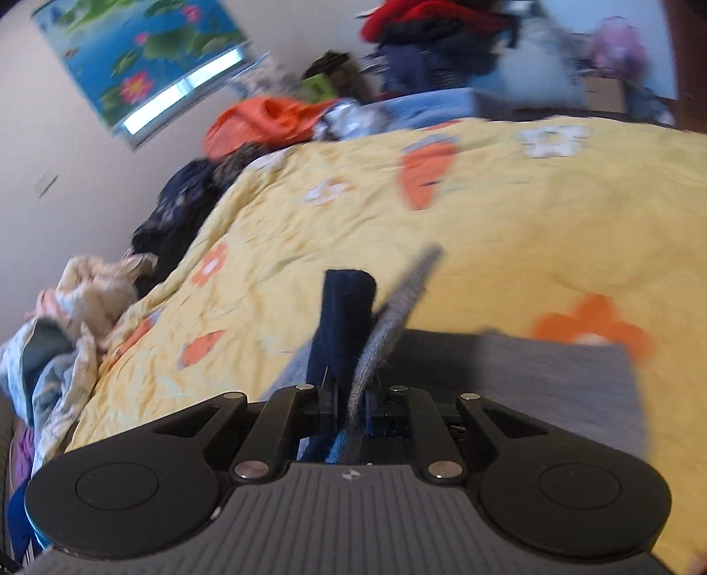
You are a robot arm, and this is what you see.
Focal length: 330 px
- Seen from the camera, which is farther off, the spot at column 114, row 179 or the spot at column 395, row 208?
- It's the spot at column 114, row 179.
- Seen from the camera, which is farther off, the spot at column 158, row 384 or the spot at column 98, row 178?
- It's the spot at column 98, row 178.
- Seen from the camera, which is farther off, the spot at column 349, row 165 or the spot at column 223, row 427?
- It's the spot at column 349, row 165.
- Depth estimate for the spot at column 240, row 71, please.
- Its depth is about 75.1 inches.
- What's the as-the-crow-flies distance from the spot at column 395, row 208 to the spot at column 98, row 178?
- About 79.7 inches apart.
